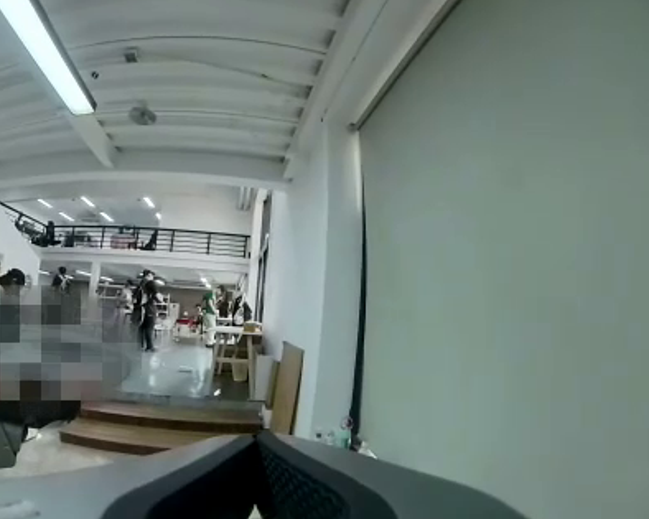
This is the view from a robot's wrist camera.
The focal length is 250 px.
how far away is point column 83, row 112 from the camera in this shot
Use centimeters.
Around 117.5 centimeters.
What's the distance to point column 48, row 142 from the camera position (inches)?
Around 63.8 inches.
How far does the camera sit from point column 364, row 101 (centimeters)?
Around 161.6 centimeters.
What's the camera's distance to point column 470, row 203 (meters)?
Around 0.903 meters.
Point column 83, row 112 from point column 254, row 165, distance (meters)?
Around 1.667 meters.
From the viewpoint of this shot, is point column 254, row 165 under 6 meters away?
Yes.
